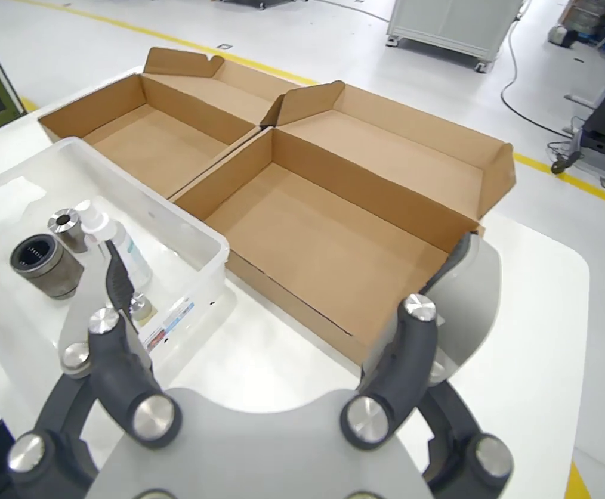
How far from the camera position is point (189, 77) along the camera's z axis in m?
0.580

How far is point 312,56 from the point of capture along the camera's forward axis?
7.160ft

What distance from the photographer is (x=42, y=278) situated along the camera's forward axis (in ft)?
0.907

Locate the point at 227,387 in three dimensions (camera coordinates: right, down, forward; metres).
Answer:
(-0.079, 0.141, 0.297)

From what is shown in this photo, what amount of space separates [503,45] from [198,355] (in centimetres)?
384.6

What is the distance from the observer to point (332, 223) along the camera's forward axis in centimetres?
42.2

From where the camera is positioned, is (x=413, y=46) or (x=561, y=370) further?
(x=413, y=46)

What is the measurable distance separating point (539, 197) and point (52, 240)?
6.132ft

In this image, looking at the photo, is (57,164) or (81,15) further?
(81,15)

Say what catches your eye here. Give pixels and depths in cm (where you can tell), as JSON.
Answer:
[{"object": "clear plastic bin", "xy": [199, 253]}, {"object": "small metal stub", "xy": [142, 304], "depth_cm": 29.7}, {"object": "little white spray bottle", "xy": [123, 244]}, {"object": "dark bearing", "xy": [46, 267], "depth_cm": 27.4}, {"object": "smaller metal sleeve", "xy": [65, 226], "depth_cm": 31.7}, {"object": "white table", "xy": [528, 288], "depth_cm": 39.7}]

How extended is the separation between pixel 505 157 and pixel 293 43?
2.520 meters

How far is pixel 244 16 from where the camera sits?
267.6 centimetres

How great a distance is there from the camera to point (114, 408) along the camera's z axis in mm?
63

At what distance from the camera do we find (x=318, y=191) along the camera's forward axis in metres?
0.456

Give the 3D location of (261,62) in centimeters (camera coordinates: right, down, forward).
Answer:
(-32.2, -145.5, 204.7)

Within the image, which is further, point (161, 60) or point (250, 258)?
point (161, 60)

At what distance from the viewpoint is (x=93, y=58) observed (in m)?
1.921

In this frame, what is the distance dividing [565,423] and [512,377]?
6.7cm
